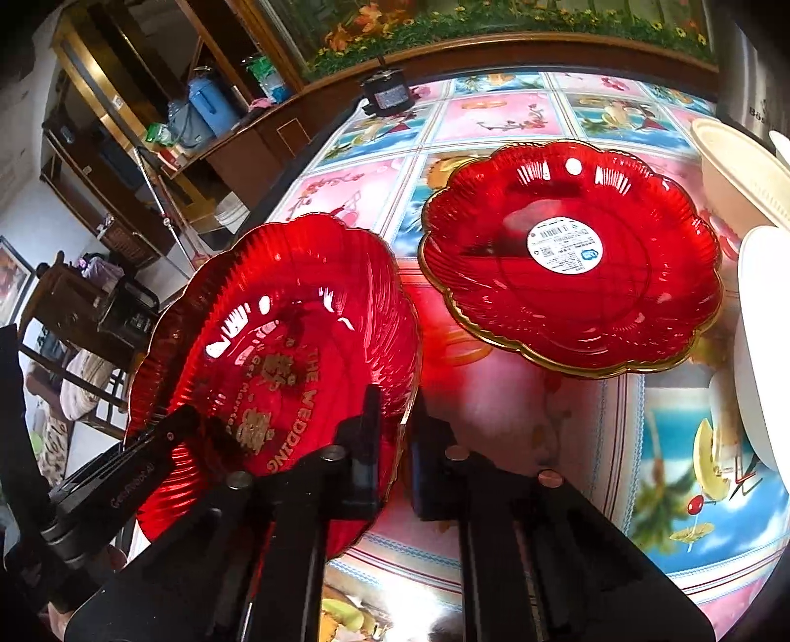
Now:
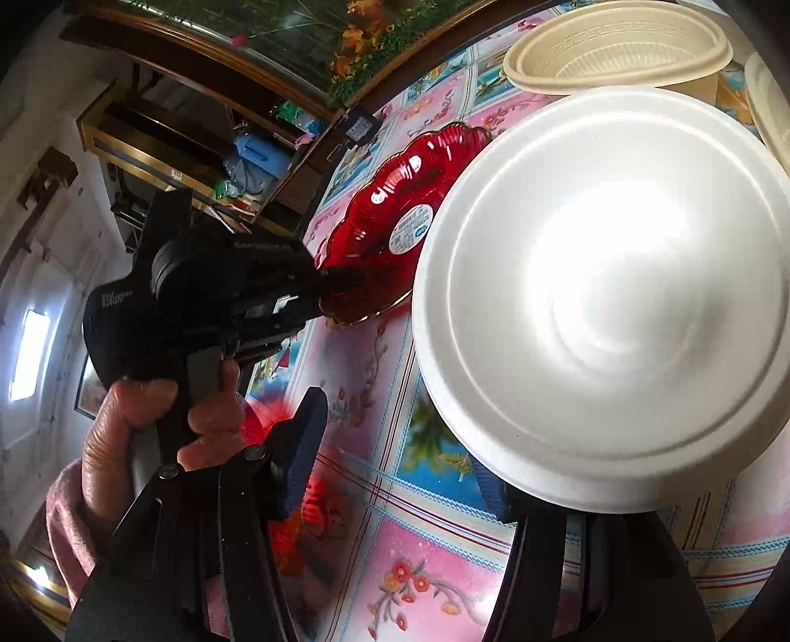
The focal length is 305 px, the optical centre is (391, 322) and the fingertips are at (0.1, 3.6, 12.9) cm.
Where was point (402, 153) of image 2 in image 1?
[549, 148]
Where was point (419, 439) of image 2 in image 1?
[646, 527]
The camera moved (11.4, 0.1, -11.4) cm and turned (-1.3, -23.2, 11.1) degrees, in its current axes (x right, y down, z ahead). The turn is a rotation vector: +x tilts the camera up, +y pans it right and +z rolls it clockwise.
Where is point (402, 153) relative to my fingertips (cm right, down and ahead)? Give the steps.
Same point in image 1: (549, 148)
Lens distortion: too large to triangulate
Estimated depth ≈ 20.8 cm
Right of the camera ≈ 0.9 cm
Down from the camera ≈ -12.9 cm
Offset = (right, down, depth) - fingertips = (0.9, -12.9, 20.8) - (0.1, 3.6, 12.9) = (0.8, -16.5, 7.9) cm
If I closed now, would that point be between the fingertips? no
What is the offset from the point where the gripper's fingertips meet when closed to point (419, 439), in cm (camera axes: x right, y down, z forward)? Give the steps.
Same point in image 1: (646, 527)
Lens distortion: too large to triangulate
Estimated depth ≈ 13.3 cm
Right of the camera ≈ 1.3 cm
Down from the camera ≈ 5.4 cm
Offset = (right, down, depth) - fingertips = (1.3, 5.4, 13.3) - (0.1, 3.6, 12.9) = (1.2, 1.8, 0.4) cm
If I closed now, would that point be between the fingertips? maybe
